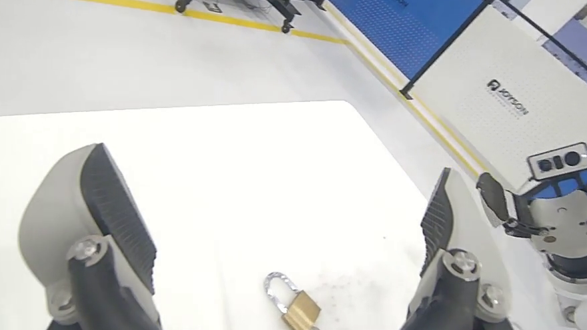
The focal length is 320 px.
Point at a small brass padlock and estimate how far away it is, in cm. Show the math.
Pixel: (301, 317)
Edge pixels: (283, 319), (308, 296)
Span in pixels = √((308 − 283)² + (319 − 296)²) = 34 px
Real span ≈ 4.1 cm
Depth = focal length × real span / span in pixels = 320 × 4.1 / 34 = 38.6 cm
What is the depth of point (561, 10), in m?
5.144
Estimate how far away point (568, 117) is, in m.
2.381
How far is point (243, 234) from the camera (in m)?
0.406
